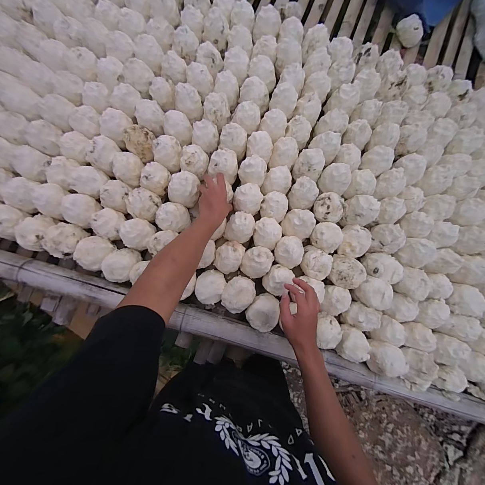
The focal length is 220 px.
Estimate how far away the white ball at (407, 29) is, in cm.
80.4
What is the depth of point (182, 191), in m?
0.629
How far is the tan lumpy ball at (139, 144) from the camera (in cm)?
66.7
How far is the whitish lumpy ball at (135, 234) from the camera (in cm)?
63.7
